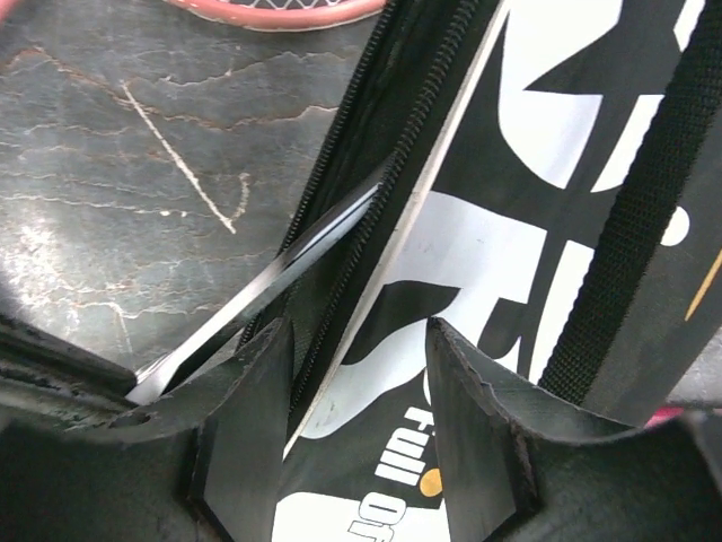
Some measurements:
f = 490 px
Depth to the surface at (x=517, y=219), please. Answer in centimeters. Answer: 15.4 cm
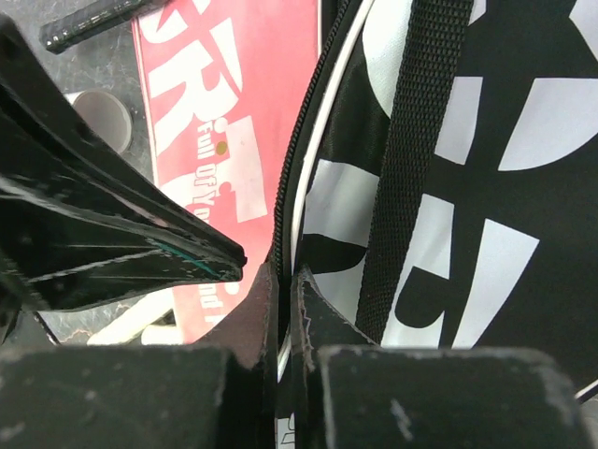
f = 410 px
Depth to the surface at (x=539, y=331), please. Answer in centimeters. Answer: 21.8 cm
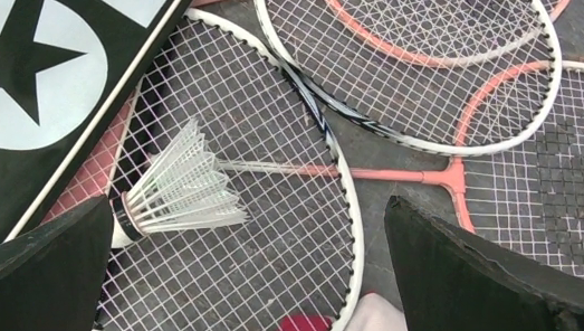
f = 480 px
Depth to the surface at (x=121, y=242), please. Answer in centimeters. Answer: 25.5 cm
